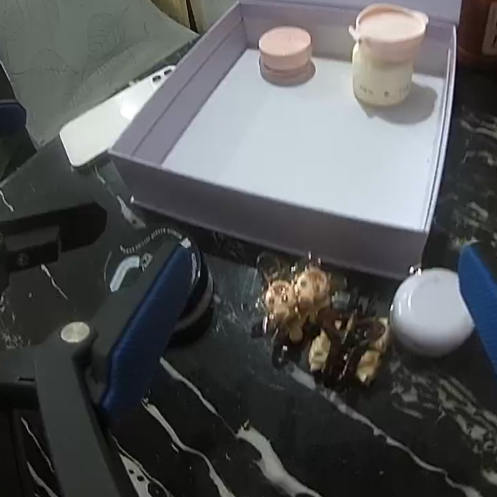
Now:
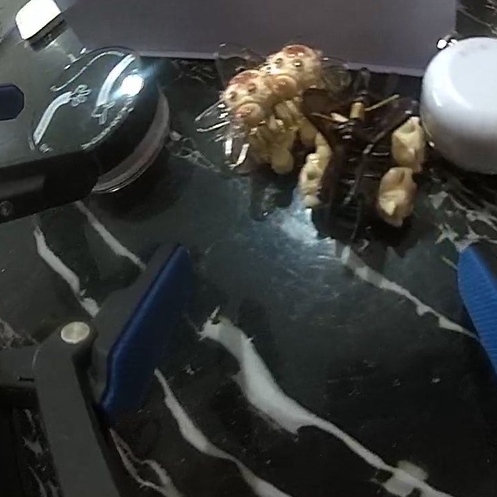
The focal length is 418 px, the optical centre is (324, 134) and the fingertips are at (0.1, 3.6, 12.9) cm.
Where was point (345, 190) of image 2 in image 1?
[339, 371]
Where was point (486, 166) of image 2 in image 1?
[427, 353]
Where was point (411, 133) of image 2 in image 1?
[382, 337]
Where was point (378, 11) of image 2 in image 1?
[371, 243]
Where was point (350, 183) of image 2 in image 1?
[341, 362]
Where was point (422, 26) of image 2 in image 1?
[400, 254]
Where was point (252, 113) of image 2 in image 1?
[283, 314]
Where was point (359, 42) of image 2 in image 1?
[354, 254]
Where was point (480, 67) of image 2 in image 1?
[430, 298]
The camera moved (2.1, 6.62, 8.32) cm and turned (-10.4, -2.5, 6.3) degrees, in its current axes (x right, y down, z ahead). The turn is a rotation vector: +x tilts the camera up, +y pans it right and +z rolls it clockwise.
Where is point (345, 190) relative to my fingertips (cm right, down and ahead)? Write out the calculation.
In image 1: (339, 371)
Lens distortion: too large to triangulate
Estimated depth ≈ 13.5 cm
Right of the camera = (x - centre x) · depth / focal length = (345 - 324) · 13.5 / 418 = 0.7 cm
Down from the camera = (y - centre y) · depth / focal length = (190 - 134) · 13.5 / 418 = 1.8 cm
From the fingertips = (right, down, depth) - fingertips = (0.7, 1.8, 13.5) - (0.1, 3.6, 12.9) = (0.6, -1.8, 0.6) cm
If I closed now, would that point be between the fingertips? maybe
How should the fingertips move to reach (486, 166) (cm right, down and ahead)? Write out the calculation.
In image 1: (427, 353)
Lens distortion: too large to triangulate
Estimated depth ≈ 14.0 cm
Right of the camera ≈ 5.7 cm
Down from the camera ≈ 1.2 cm
From the fingertips = (right, down, depth) - fingertips = (5.7, 1.2, 14.0) - (0.1, 3.6, 12.9) = (5.6, -2.4, 1.1) cm
If I closed now, would that point be between the fingertips? no
